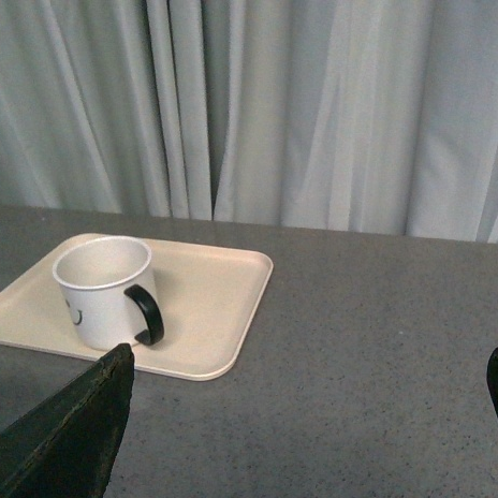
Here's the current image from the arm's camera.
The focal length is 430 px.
Give the horizontal offset in the image from the fingertips to the mug. (in centimetres) Round it.
left: 20 cm
Would the gripper still be short of the mug after advancing 80 cm in the direction it points? Answer yes or no.
no
